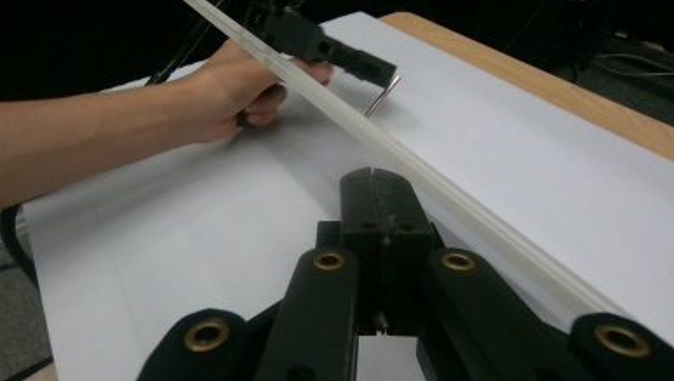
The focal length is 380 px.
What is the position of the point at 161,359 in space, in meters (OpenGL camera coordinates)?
(-0.024, -0.023, -0.052)

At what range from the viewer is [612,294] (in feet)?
0.864

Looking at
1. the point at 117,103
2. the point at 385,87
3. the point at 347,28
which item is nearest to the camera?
the point at 117,103

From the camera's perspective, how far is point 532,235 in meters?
0.298

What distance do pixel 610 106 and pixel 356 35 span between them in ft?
1.123

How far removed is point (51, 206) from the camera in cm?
32.9

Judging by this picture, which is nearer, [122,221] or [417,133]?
[122,221]

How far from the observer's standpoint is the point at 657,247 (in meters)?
0.290

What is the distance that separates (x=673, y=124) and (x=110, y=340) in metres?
1.889

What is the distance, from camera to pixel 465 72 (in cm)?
47.6

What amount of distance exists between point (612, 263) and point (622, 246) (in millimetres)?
22

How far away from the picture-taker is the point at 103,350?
0.796ft

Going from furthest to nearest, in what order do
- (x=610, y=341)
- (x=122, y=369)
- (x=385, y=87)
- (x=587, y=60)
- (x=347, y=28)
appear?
(x=587, y=60), (x=347, y=28), (x=385, y=87), (x=122, y=369), (x=610, y=341)

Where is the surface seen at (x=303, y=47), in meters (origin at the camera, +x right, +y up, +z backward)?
(-0.027, 0.116, -0.304)

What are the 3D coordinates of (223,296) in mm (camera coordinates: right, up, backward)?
(-80, -75, -267)

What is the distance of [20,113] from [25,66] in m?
0.666

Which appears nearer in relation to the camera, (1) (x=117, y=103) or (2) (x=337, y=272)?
(2) (x=337, y=272)

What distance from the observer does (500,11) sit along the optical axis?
4.671 feet

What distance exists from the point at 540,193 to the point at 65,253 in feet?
1.297

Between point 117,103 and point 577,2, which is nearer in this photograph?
point 117,103

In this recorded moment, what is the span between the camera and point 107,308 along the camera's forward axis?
0.262m

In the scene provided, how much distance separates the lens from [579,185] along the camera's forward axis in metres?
0.336

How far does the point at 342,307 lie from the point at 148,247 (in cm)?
28.0
